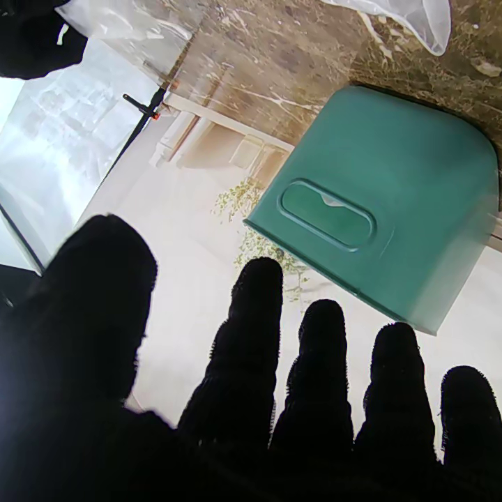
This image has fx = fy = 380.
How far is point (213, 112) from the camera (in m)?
0.82
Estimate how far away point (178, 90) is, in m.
0.82
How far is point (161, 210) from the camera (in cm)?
97.4
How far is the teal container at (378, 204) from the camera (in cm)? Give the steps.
Actual size ~ 14.4 cm
Edges: (336, 283), (445, 113)
Size in pixels = sqrt((445 - 336)**2 + (283 - 113)**2) = 202 px
Distance = focal length * actual size / size in pixels = 380 * 14.4 / 202 = 27.1 cm
